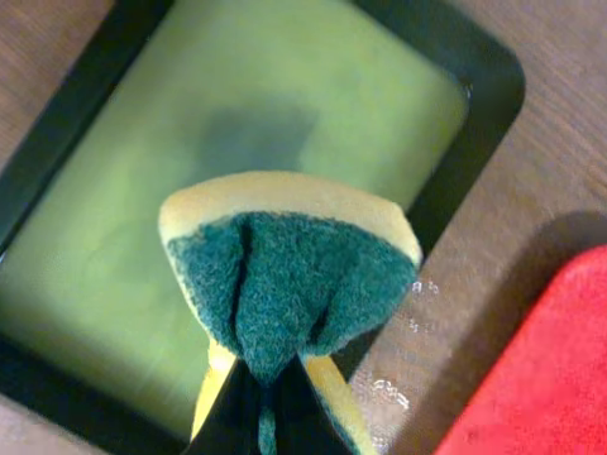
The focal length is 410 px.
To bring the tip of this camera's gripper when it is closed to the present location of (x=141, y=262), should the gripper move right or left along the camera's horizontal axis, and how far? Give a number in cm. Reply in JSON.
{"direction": "left", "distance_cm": 8.0}

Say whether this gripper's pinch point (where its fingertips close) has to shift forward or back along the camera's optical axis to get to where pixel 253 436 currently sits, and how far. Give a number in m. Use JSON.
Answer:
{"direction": "back", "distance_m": 0.027}

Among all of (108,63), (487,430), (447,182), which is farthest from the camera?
(487,430)

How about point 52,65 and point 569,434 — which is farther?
point 569,434

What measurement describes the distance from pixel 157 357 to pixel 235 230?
17.5cm

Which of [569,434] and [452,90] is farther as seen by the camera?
[569,434]

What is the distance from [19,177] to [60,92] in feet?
0.145

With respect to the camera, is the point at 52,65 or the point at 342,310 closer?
the point at 342,310

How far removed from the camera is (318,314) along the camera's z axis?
84 mm

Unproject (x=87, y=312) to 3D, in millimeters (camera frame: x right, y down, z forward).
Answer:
(-117, 46, 213)

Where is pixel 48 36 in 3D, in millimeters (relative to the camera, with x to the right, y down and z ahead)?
(-137, -103, 209)

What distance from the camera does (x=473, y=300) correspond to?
26.0 centimetres

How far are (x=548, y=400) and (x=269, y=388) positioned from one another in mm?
260

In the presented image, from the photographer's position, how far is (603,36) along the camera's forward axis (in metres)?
0.272

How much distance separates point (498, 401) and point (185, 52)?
0.913 ft

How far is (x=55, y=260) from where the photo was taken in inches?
8.21

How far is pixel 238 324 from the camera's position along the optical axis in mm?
81

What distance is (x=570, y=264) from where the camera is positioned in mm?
254

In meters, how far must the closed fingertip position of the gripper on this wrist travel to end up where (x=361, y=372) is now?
0.167

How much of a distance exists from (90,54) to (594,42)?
297 mm

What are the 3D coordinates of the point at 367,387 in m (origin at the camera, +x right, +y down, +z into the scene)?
(0.038, 0.096, 0.249)

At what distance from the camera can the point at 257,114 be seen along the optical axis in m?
0.228

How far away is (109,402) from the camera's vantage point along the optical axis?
215 mm

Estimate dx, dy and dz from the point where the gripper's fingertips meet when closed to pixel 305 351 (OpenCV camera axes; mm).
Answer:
(9, -8, -9)

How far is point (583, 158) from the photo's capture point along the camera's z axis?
272mm

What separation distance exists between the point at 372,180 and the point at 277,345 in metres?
0.174

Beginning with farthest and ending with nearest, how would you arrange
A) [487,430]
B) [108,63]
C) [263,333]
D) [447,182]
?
1. [487,430]
2. [447,182]
3. [108,63]
4. [263,333]
